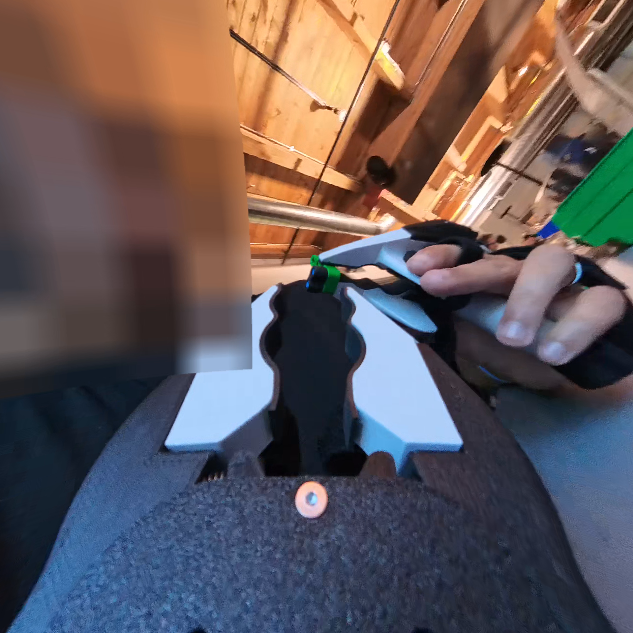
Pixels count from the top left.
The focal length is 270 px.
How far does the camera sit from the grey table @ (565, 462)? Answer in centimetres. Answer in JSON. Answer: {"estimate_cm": 15.2}
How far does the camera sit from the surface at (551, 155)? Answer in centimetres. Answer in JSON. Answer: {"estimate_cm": 111.6}
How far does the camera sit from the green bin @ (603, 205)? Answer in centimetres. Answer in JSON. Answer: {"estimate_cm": 36.4}
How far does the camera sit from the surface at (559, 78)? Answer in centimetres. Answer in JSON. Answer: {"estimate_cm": 455.8}
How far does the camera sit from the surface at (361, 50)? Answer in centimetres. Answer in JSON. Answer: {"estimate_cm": 281.9}
